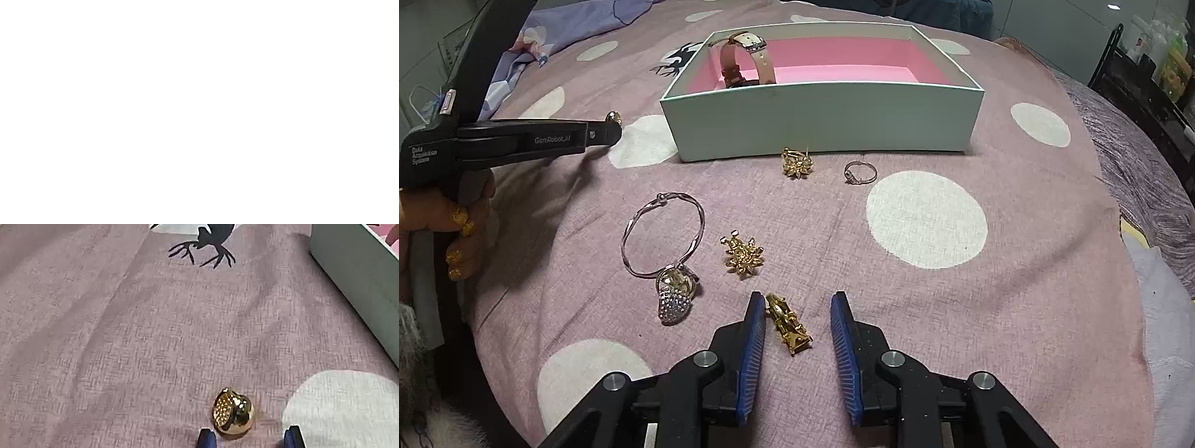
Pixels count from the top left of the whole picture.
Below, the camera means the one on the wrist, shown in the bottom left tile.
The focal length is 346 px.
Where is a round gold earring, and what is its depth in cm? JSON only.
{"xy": [233, 414], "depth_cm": 12.6}
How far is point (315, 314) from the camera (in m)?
0.17
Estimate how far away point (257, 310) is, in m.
0.17
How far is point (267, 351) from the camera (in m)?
0.15
